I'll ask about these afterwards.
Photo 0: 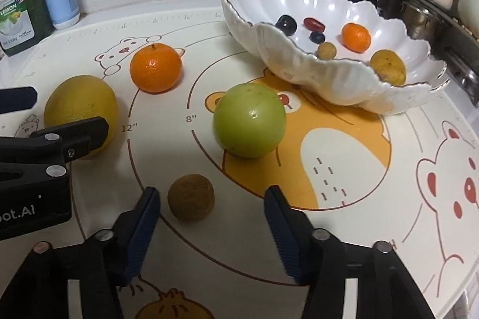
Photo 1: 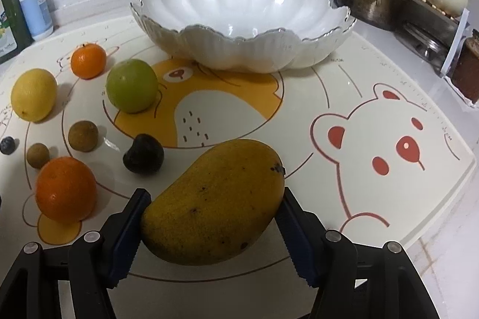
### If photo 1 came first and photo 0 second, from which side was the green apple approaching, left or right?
left

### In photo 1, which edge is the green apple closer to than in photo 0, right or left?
left

